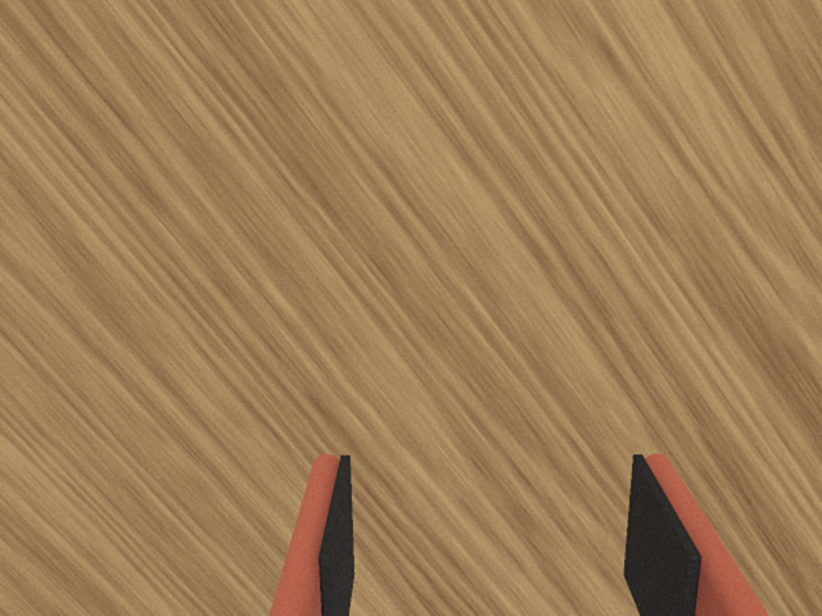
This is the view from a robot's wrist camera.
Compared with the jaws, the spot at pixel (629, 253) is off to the right.
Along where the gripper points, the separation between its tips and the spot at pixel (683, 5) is 13.1cm.
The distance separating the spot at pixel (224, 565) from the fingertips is 19.8cm.
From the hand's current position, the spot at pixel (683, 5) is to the right.
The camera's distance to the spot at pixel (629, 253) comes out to 24.3cm.
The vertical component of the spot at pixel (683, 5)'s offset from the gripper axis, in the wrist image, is 8.5cm up.
